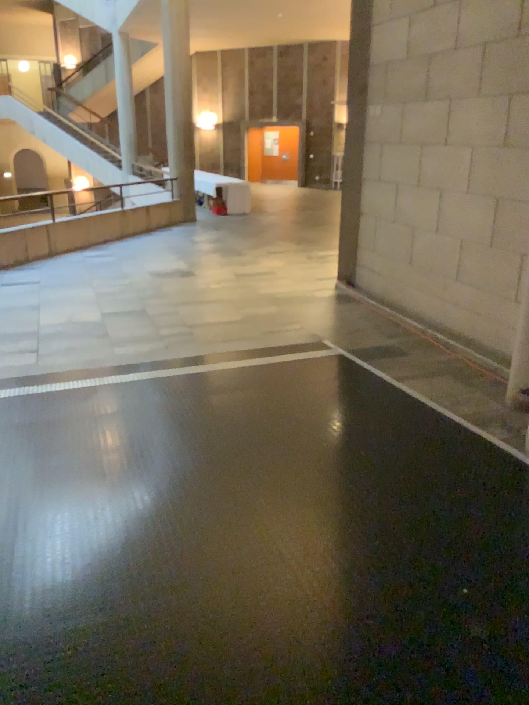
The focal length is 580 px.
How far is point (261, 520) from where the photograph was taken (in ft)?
8.23

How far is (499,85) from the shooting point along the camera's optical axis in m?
4.54

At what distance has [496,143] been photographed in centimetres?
464

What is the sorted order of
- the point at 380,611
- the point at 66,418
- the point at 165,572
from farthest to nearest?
the point at 66,418
the point at 165,572
the point at 380,611

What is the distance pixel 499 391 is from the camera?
166 inches

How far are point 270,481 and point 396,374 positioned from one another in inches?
77.3

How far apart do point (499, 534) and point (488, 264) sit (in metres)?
3.03

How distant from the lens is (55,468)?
9.78 ft

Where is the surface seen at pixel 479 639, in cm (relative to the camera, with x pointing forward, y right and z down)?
(185, 69, 94)

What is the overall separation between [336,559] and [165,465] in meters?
1.10

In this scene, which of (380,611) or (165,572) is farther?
(165,572)

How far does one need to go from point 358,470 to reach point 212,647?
1.30 meters

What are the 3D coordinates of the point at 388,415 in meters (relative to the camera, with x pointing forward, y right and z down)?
(3.59, 0.78, 0.44)

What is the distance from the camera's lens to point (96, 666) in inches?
69.5

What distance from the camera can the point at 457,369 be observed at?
466 centimetres

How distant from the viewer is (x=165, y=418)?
11.7 ft

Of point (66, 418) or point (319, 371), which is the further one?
point (319, 371)

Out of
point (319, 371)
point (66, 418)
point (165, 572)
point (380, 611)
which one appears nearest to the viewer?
point (380, 611)

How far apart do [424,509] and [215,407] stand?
5.19ft

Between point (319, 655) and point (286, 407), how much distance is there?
199 cm

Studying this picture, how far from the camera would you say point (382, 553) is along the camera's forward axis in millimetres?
2277

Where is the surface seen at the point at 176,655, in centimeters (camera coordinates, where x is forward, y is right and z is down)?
(180, -27, 97)
